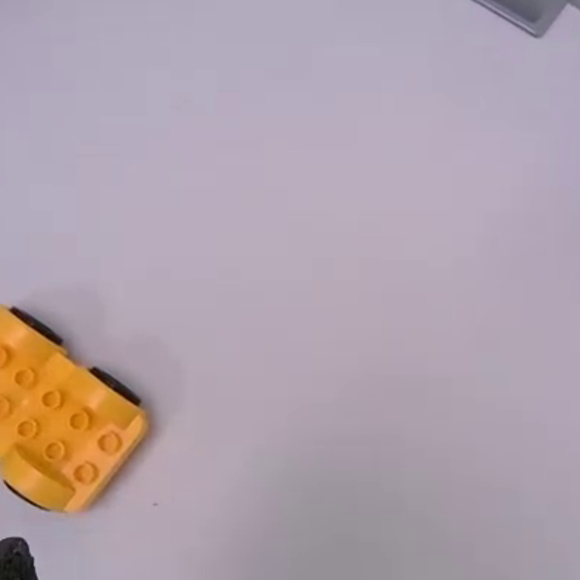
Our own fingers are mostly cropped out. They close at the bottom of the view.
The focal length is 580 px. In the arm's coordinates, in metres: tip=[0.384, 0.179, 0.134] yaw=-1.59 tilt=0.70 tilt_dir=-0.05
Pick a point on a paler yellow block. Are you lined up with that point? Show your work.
Paler yellow block: pixel (62, 425)
Going straight down, the gripper lands at: (310, 526)
Error right in the picture: about -0.107 m
Error up in the picture: about 0.044 m
Picture right, in the arm's axes = (cos(yaw), sin(yaw)) = (cos(-1.59), sin(-1.59)) = (-0.019, -1.000)
Picture up, in the arm's axes = (-sin(yaw), cos(yaw)) = (1.000, -0.019)
Move = error right * picture right + error up * picture up = -0.107 * (-0.019, -1.000) + 0.044 * (1.000, -0.019) = (0.046, 0.106) m
Target = tip + move = (0.384, 0.179) + (0.046, 0.106) = (0.430, 0.285) m
Distance to move = sqrt(0.046^2 + 0.106^2) = 0.116 m
Lined up (within 0.02 m)? 0.116 >= 0.02, so no
